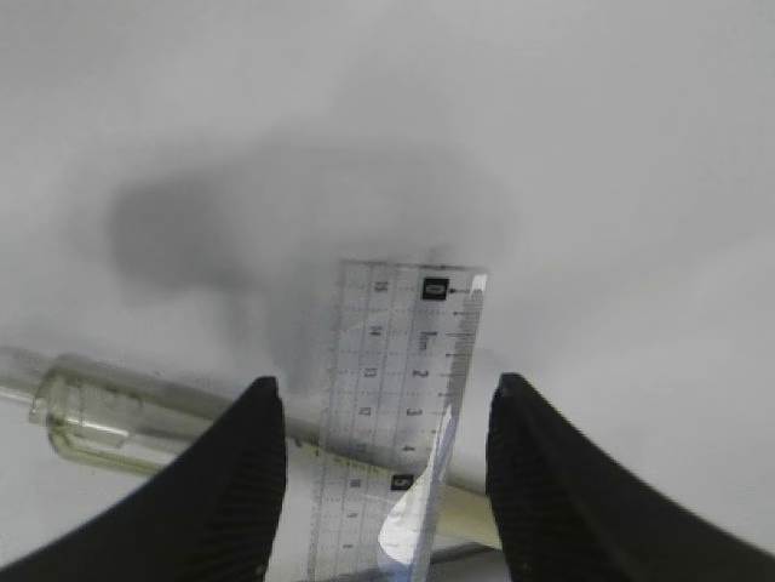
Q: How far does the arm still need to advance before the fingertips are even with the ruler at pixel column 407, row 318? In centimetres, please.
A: Around 0.7 centimetres.
